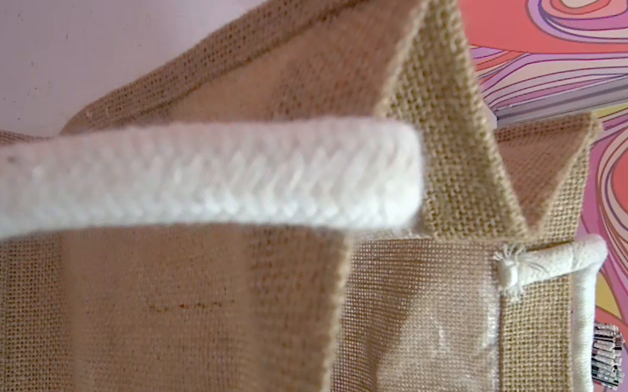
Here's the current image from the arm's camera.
Report the depth value at pixel (70,86). Don't use digits.
Ten inches
Need depth of pixel (627,233) from the camera. Don't use digits.
Thirty-one inches
Camera-to-pixel (285,0) range? Don't use digits.
Four inches
Is it the case that pixel (617,152) lies farther from the camera than pixel (53,3)?
Yep
